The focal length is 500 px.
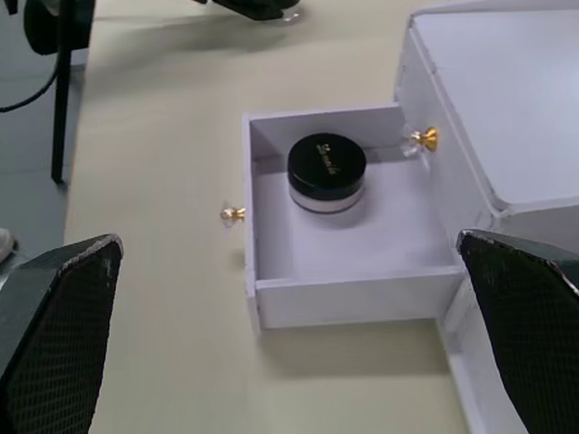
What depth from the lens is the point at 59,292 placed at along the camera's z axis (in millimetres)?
70

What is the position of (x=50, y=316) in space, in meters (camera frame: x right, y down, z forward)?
(-0.033, 0.014, 0.066)

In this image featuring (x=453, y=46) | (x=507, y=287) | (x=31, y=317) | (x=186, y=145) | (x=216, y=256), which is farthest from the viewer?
(x=186, y=145)

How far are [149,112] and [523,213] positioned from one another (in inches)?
12.90

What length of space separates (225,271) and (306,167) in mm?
88

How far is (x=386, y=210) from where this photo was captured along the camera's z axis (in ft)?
1.169

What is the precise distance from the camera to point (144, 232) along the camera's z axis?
1.172 feet

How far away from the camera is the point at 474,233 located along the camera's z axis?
0.316 feet

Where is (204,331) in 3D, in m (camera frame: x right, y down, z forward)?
(-0.053, 0.071, 0.312)

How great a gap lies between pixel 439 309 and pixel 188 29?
1.249 feet

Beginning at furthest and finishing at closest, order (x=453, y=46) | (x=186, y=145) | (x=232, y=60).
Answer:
(x=232, y=60) > (x=186, y=145) > (x=453, y=46)

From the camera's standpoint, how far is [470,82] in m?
0.269

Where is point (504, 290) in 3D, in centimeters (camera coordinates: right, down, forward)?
(3.7, 1.3, 9.1)

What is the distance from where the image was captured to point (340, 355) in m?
0.305

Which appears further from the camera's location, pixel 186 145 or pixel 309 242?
pixel 186 145

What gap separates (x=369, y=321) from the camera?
0.315 meters

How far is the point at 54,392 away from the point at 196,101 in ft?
1.321

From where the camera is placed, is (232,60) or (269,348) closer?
(269,348)

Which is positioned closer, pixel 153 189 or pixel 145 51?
pixel 153 189

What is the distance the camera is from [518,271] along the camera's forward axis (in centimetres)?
8.6

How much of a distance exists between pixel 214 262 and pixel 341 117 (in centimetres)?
13.5

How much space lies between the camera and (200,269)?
0.339 meters

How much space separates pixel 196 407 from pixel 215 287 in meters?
0.078
